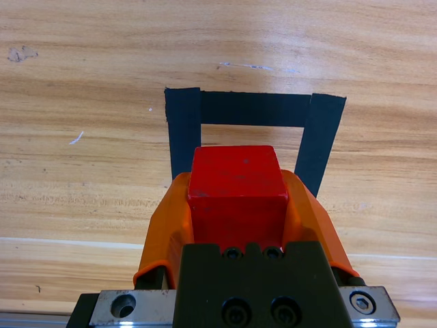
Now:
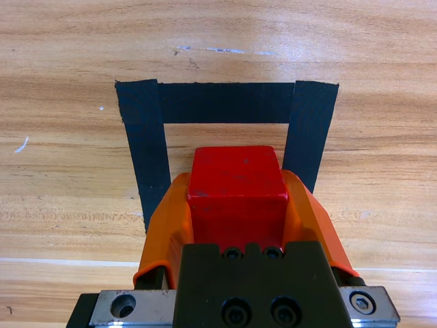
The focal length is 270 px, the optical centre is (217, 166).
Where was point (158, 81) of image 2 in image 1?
[201, 89]
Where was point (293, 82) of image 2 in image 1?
[310, 94]
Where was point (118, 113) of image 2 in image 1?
[164, 114]
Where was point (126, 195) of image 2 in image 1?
[161, 184]
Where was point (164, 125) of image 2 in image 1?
[201, 125]
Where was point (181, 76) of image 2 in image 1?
[220, 86]
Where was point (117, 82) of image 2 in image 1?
[166, 88]
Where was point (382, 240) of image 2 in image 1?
[376, 229]
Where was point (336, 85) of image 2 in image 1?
[344, 98]
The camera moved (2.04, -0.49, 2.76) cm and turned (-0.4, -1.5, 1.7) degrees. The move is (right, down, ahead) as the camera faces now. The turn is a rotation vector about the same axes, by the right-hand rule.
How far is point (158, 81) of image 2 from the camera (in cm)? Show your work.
In image 1: (201, 89)
Lens distortion: small
Without the rotation = (201, 89) rotated by (0.4, 1.5, -1.7) degrees = (206, 87)
Disparity in x = 206 - 158 = 48 px
Pixels from centre = 206 - 217 = -11 px
Depth = (focal length · move right - pixels from centre · move ahead) / disparity = (270 · 2.04 - (-11) · 2.76) / 48 = (550.8 - (-30.36)) / 48 = 581.16 / 48 = 12.1 cm
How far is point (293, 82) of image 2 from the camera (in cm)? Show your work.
In image 1: (310, 94)
Lens distortion: small
Without the rotation = (310, 94) rotated by (0.4, 1.5, -1.7) degrees = (316, 88)
Disparity in x = 316 - 293 = 23 px
Pixels from centre = 316 - 217 = 99 px
Depth = (focal length · move right - pixels from centre · move ahead) / disparity = (270 · 2.04 - 99 · 2.76) / 23 = (550.8 - 273.24) / 23 = 277.56 / 23 = 12.1 cm
